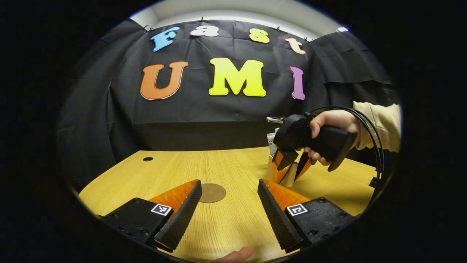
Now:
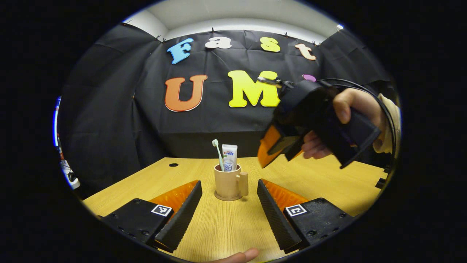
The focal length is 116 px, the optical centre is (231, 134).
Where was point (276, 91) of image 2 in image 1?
[261, 80]
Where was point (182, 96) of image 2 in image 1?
[159, 83]
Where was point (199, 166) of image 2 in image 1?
[175, 159]
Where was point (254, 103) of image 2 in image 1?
[236, 92]
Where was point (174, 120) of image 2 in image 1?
[149, 109]
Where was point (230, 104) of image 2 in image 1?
[210, 92]
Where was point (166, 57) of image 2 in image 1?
[149, 45]
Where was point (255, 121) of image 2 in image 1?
[237, 110]
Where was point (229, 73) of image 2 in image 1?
[211, 60]
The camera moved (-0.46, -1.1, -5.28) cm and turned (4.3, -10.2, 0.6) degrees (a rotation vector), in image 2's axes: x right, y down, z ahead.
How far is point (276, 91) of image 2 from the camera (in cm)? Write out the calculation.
Match in image 1: (261, 80)
Lens distortion: too large to triangulate
Depth ≈ 67.9 cm
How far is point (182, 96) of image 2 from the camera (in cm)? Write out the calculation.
Match in image 1: (159, 83)
Lens distortion: too large to triangulate
Depth ≈ 63.0 cm
